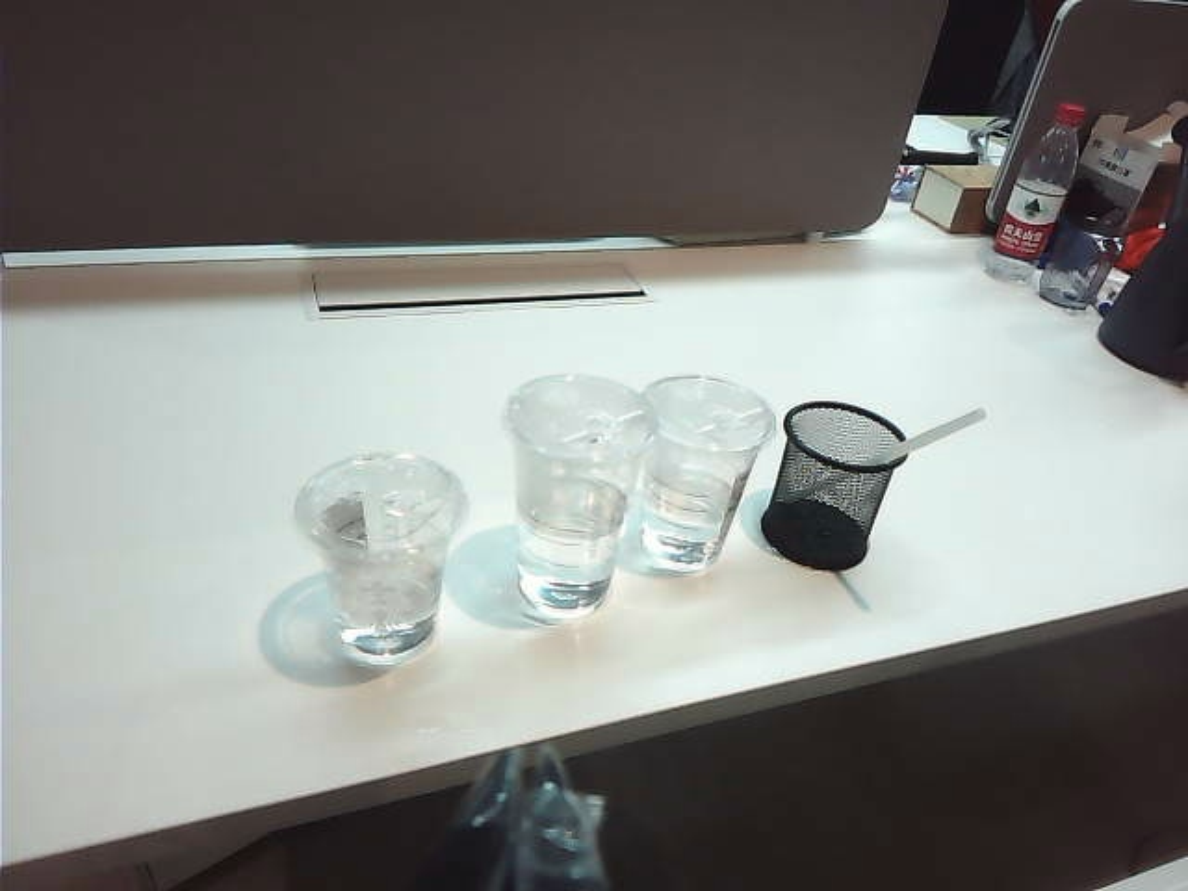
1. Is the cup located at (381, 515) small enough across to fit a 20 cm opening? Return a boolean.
true
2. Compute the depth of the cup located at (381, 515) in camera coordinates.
about 0.506 m
